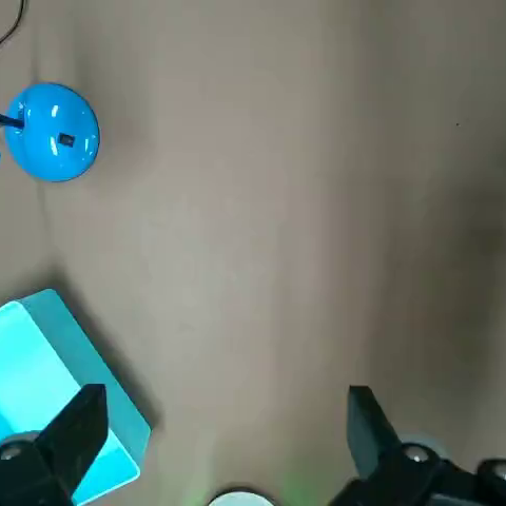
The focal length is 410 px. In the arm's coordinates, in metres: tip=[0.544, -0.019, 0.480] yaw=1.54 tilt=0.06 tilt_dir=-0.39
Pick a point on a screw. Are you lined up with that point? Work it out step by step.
Screw: at (504, 469)
Spot straight below the gripper: (258, 234)
Offset right in the image ≈ 0.067 m
Offset up in the image ≈ 0.016 m, after correcting for the viewing angle (in raw pixels, the point is below the landing spot)
Image right, in the arm's axes = (cos(yaw), sin(yaw)) = (cos(1.54), sin(1.54)) = (0.031, 1.000)
Image up, in the arm's axes = (-sin(yaw), cos(yaw)) = (-1.000, 0.031)
Move = offset right * image right + offset up * image up = 0.067 * (0.031, 1.000) + 0.016 * (-1.000, 0.031) = (-0.014, 0.067) m
New position = tip + move = (0.544, -0.019) + (-0.014, 0.067) = (0.530, 0.048) m
Length of the move = sqrt((-0.014)^2 + 0.067^2) = 0.068 m
Lined up (within 0.02 m)? 0.068 >= 0.02, so no
